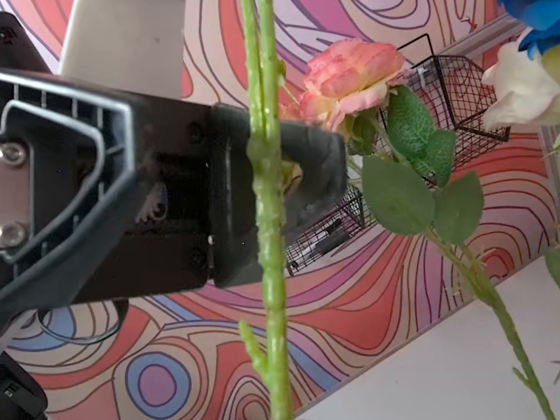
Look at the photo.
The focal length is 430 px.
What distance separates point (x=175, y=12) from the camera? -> ~6.9 in
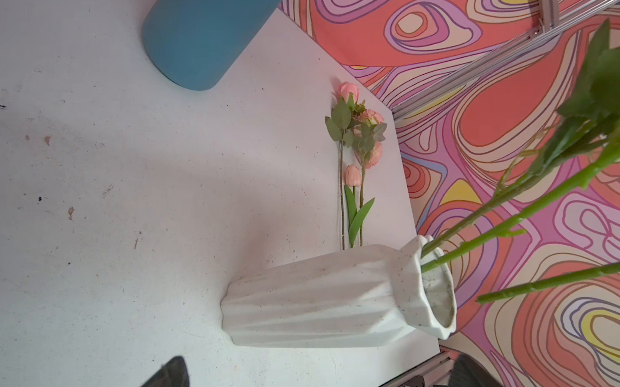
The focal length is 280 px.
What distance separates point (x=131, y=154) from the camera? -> ~12.1 in
